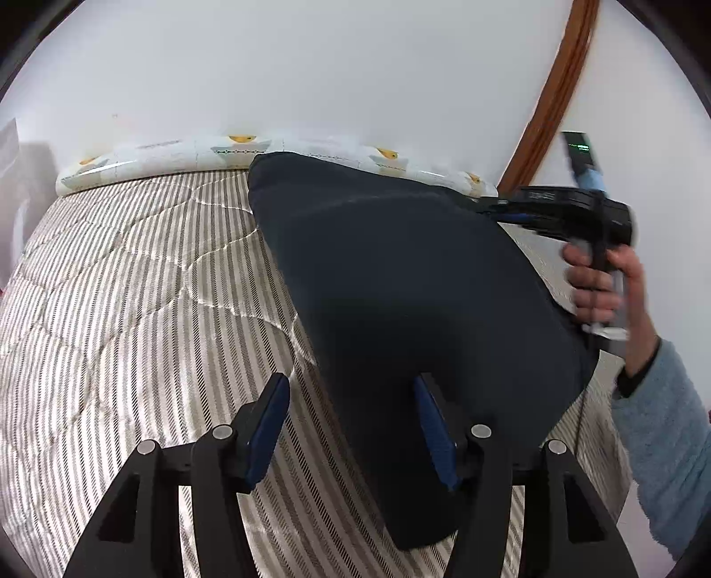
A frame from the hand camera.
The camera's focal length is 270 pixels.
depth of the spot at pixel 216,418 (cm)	12.9
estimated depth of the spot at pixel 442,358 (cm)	14.6
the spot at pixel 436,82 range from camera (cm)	35.2
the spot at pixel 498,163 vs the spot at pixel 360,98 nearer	spot at pixel 360,98
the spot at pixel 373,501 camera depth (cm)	12.2
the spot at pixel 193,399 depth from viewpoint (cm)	13.2
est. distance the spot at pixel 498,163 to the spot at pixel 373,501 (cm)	73.6
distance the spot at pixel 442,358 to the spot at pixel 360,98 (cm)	41.1
